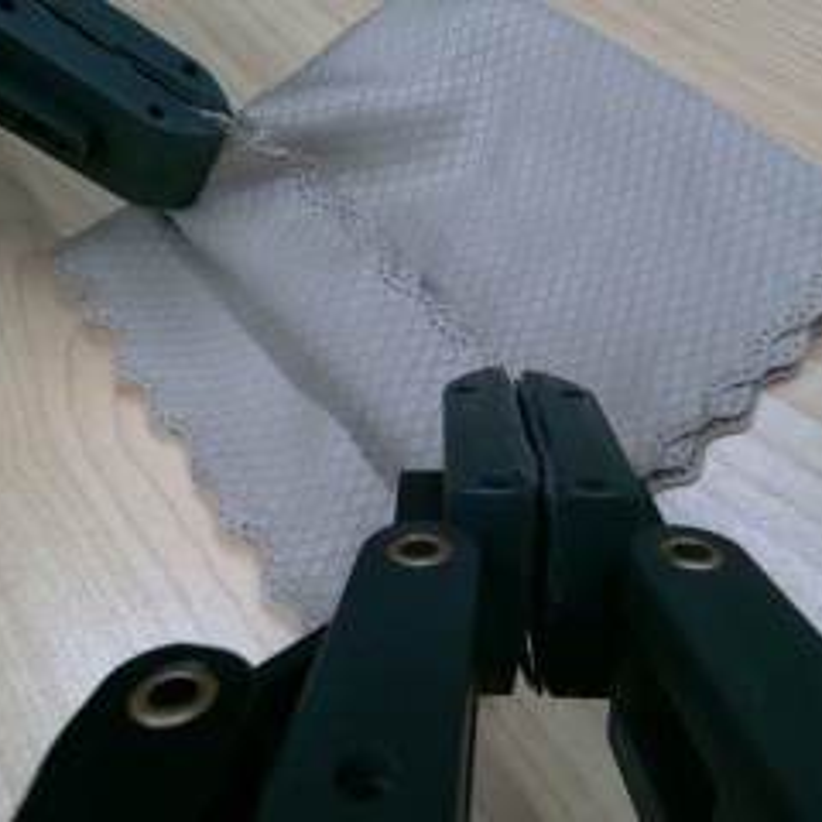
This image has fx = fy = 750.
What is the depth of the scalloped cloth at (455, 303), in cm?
13.8
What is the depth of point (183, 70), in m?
0.136
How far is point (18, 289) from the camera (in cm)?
16.5
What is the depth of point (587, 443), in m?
0.083
